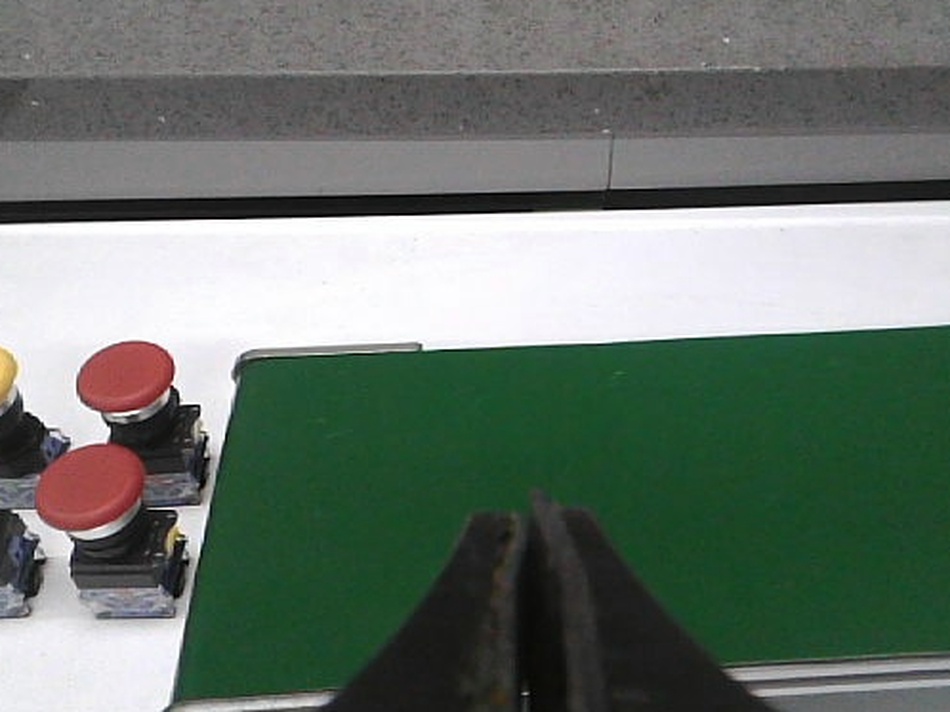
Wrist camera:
Q: Which way should the red button seen at 128,375 be pushed to move it toward the middle of the photo, right or left?
A. left
B. right
A: B. right
Q: Which border of the image, right or left, is farther from the red button seen at 128,375?
A. right
B. left
A: A. right
